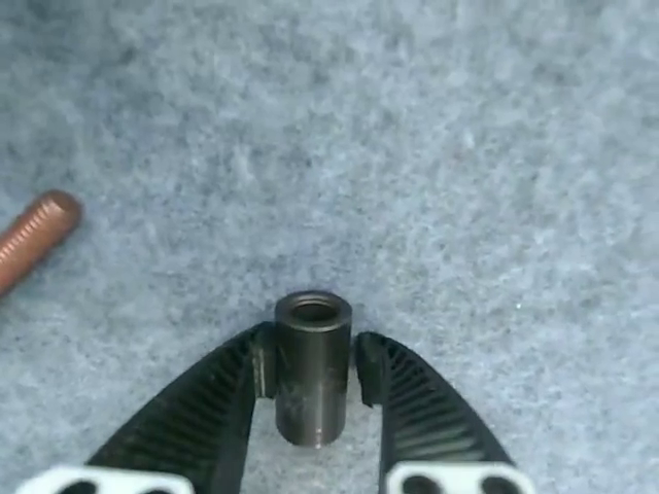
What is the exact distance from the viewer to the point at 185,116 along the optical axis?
95mm

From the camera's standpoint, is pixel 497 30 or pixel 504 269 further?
pixel 504 269

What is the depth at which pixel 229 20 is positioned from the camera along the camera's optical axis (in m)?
0.09

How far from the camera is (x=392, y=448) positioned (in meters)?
0.08

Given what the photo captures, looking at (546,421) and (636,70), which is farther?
(546,421)

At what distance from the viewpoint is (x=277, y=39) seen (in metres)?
0.09

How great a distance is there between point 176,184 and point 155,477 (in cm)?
5.6

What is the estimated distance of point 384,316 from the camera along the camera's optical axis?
11.6 cm

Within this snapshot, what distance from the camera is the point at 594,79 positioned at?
0.302ft

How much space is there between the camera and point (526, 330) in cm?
11.8

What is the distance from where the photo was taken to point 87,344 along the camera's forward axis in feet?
0.39

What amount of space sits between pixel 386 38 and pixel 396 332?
0.07 metres

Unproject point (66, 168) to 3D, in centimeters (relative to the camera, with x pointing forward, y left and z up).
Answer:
(10.0, 5.4, 1.5)

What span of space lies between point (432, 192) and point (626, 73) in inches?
1.69

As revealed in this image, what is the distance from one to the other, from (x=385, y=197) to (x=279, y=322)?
0.119ft

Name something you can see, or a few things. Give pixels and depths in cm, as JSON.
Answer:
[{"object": "sleeve", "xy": [311, 360], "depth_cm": 10.4}]

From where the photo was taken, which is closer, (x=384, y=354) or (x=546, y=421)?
(x=384, y=354)

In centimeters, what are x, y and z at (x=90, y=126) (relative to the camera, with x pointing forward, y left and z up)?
(9.6, 4.7, 2.3)
